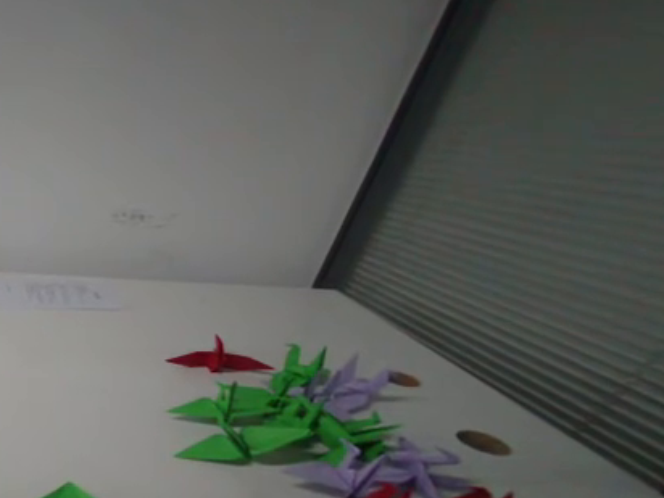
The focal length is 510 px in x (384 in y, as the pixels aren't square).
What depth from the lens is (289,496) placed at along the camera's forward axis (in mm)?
544

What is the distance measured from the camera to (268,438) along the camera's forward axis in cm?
57.6

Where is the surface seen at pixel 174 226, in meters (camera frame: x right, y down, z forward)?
(-0.325, -0.087, 1.235)

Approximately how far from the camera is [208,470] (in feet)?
1.770

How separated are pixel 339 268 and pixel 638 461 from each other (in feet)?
2.370

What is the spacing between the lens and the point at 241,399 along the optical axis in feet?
2.313

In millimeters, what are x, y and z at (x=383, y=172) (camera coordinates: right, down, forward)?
(86, -208, 1381)

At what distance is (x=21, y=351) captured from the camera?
2.092 ft

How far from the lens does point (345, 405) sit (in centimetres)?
76.0

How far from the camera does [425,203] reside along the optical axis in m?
1.360

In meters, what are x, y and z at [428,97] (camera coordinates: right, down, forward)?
(0.148, -0.382, 1.366)

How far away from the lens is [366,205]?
139.4 cm

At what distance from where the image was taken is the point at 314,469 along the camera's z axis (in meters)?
0.564
